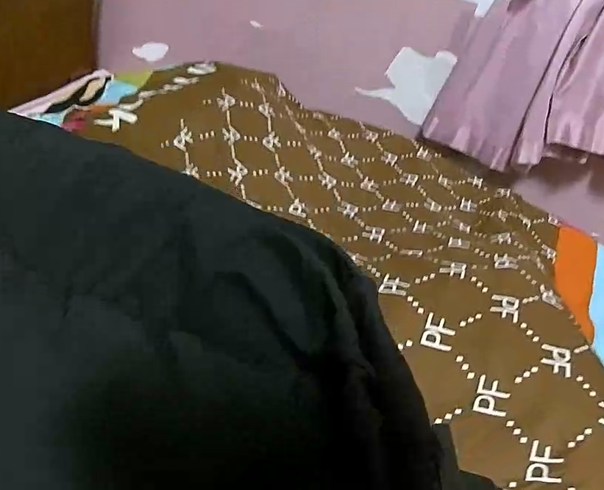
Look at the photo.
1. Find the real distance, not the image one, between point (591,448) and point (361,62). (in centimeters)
It comes to 85.9 centimeters.
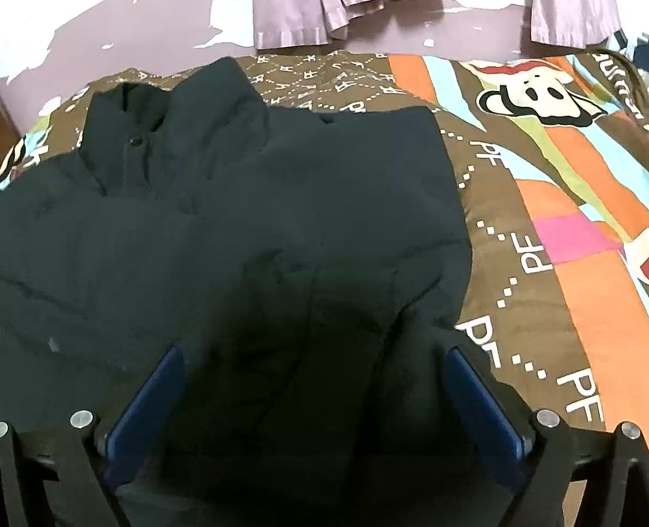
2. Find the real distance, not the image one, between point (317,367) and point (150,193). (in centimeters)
It comes to 21.5 centimeters.
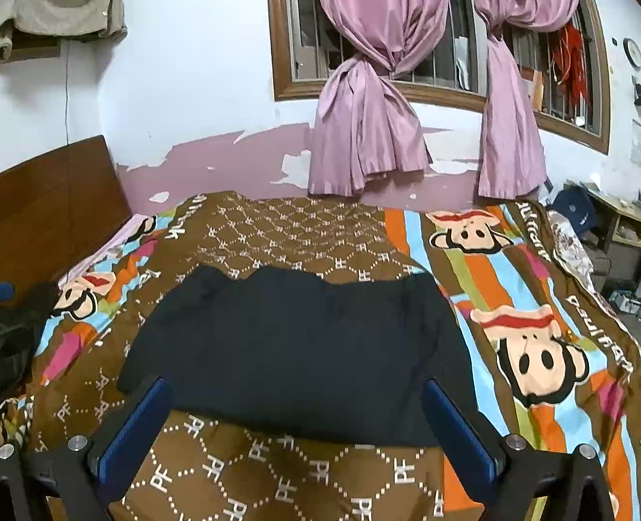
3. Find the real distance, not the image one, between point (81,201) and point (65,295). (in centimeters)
It comes to 52.0 centimeters.
